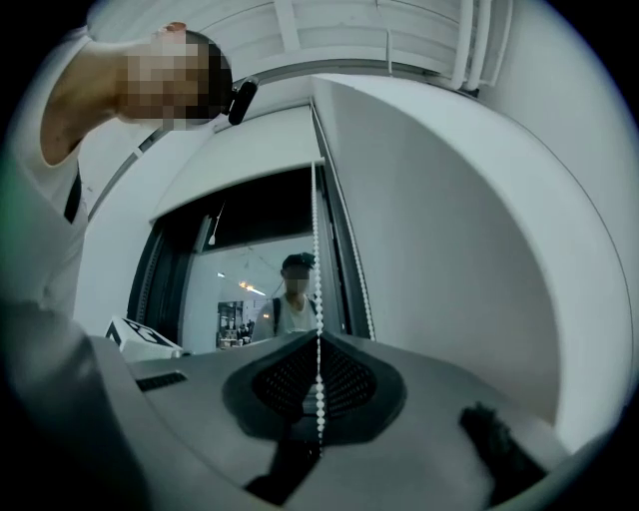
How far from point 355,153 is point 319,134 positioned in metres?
0.450

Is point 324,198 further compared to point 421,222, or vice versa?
point 324,198

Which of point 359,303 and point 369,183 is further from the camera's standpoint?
point 359,303

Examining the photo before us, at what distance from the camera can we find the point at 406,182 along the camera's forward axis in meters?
0.082

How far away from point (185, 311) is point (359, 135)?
834 millimetres

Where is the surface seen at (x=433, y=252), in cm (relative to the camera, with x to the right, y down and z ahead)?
(6.0, -0.2, 6.9)

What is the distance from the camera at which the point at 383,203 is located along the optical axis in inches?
4.93

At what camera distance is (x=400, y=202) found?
95 millimetres

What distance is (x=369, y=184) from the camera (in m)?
0.152

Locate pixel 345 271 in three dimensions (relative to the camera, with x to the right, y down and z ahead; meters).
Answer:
(0.044, 0.029, 0.257)

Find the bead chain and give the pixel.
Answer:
[318, 300]

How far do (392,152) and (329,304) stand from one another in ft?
0.829

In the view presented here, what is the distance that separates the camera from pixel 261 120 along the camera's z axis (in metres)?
0.710

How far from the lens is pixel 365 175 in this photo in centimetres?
16.0

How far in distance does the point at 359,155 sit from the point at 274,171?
330mm

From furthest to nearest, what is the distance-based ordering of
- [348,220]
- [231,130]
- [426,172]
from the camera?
[231,130] → [348,220] → [426,172]

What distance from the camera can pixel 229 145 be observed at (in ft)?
1.900

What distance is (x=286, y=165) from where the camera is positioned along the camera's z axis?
40.2 centimetres
